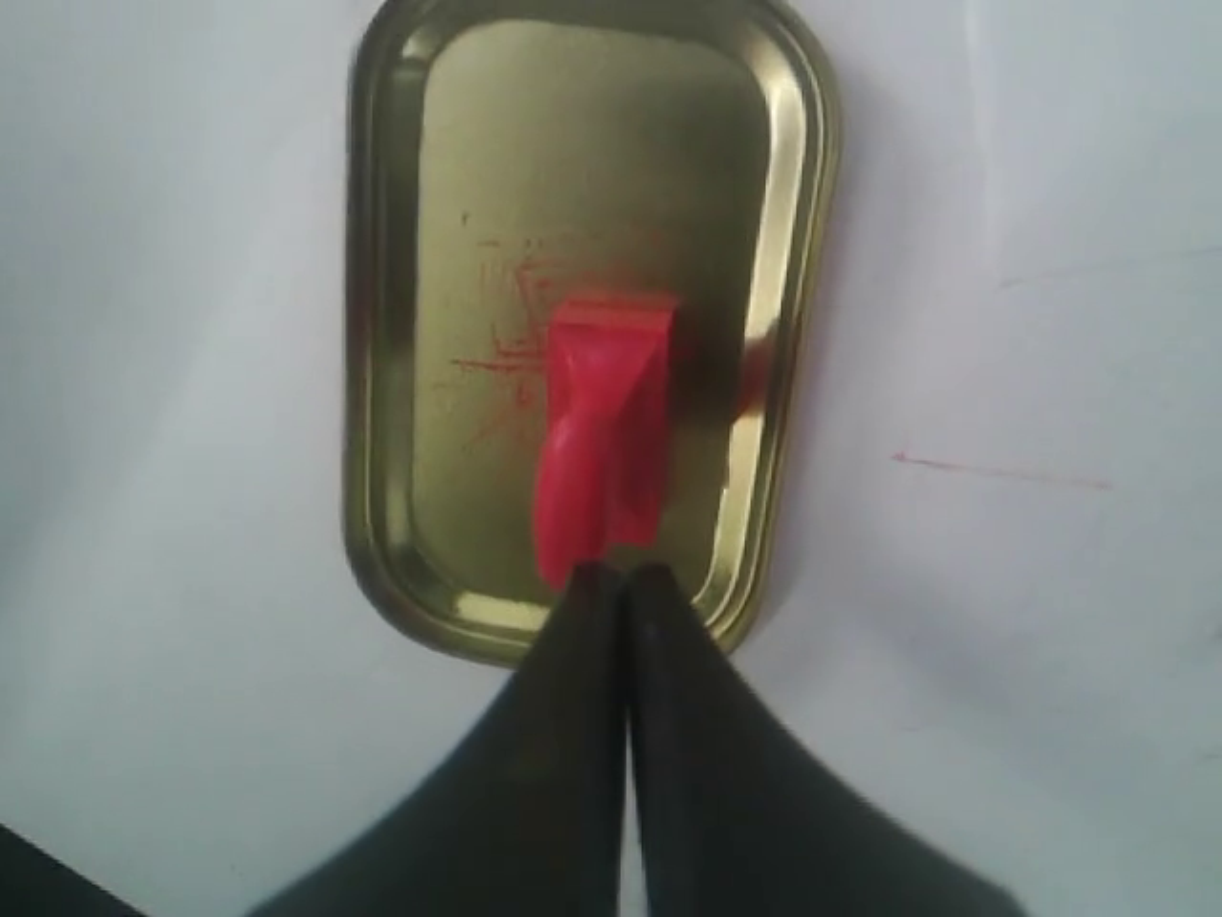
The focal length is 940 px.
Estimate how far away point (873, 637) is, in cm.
19.1
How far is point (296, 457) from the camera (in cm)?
20.3
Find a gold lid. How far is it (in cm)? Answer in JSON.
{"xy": [411, 287], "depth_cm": 18.8}
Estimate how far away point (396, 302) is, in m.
0.190
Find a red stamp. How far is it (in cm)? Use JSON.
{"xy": [608, 430], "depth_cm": 14.4}
